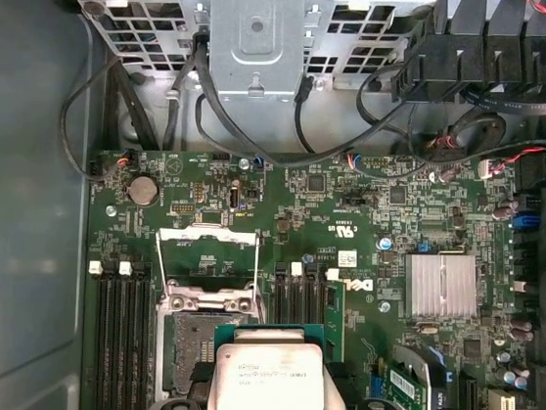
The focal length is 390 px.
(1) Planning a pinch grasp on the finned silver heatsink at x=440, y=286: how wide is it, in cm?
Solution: It's about 4.6 cm across.
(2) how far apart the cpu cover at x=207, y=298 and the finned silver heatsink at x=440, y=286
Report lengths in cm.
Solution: Somewhere around 15.8 cm.
